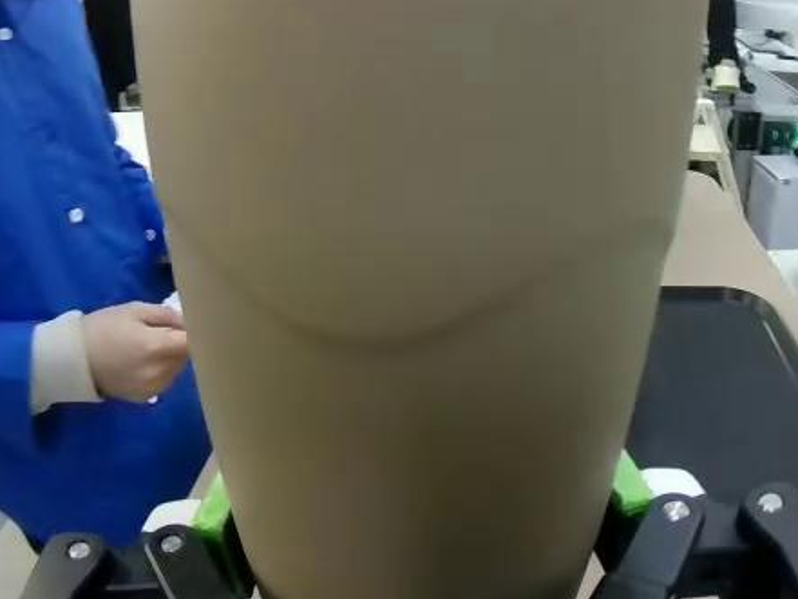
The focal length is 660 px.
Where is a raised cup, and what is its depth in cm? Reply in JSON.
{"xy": [417, 181], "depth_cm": 6.0}
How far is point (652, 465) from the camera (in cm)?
47.9
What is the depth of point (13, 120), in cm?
51.3
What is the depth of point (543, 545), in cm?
8.5
